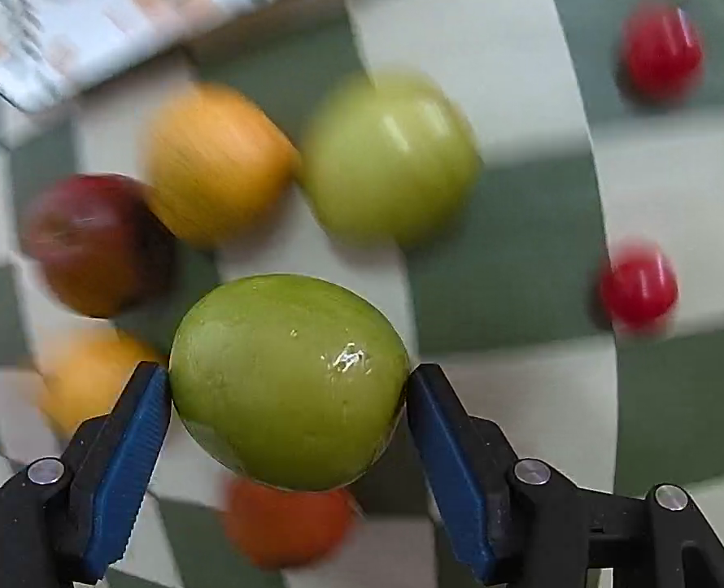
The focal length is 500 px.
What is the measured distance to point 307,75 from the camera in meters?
0.190

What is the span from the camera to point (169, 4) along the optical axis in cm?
19.2

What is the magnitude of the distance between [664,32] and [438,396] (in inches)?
5.50

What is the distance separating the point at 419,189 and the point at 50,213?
0.149 metres

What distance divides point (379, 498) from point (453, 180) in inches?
5.64

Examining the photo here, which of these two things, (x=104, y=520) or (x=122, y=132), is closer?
(x=104, y=520)

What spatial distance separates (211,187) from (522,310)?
4.74 inches

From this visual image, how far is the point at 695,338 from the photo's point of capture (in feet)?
0.540

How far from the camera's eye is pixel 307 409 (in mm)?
98

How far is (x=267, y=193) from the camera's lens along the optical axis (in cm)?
17.0

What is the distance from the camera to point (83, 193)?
17.8 centimetres

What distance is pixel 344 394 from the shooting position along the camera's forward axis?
0.326 ft

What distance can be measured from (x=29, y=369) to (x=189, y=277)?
0.156 m

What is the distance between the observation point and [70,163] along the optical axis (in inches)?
9.23

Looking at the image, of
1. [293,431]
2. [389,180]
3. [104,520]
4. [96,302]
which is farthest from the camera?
[96,302]

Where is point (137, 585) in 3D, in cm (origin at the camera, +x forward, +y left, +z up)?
(28.1, 14.4, -20.7)

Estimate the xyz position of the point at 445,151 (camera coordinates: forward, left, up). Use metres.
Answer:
(0.143, -0.025, 0.041)

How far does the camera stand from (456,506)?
0.270 feet

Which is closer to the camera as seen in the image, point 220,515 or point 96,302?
point 96,302

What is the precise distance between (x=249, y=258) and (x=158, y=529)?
18.1 centimetres

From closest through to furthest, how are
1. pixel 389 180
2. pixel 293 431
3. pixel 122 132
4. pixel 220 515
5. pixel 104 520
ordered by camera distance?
pixel 104 520
pixel 293 431
pixel 389 180
pixel 122 132
pixel 220 515

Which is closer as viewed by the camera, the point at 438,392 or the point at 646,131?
the point at 438,392

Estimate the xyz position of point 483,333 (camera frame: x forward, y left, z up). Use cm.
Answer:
(18.9, -4.7, -1.6)
